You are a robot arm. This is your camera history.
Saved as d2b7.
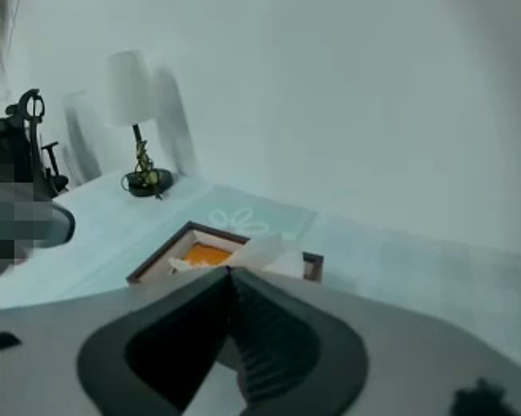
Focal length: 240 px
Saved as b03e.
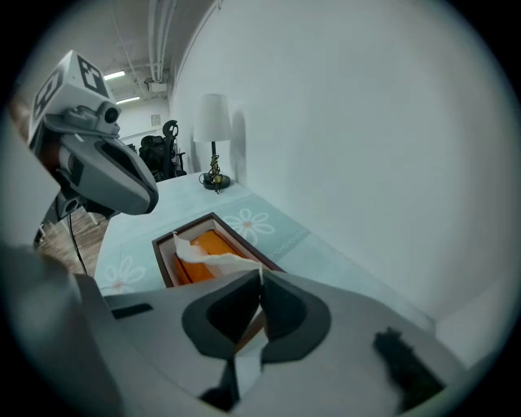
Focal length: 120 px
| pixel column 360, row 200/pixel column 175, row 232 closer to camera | pixel column 175, row 232 |
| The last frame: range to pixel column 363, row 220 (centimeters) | 22.8 |
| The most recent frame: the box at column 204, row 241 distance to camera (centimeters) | 20.1 |
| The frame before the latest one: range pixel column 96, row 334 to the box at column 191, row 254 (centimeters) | 28.3 |
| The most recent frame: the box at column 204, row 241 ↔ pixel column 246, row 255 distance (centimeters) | 8.2 |
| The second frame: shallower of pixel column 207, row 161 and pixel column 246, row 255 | pixel column 246, row 255 |
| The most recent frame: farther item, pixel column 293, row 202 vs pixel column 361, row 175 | pixel column 293, row 202 |
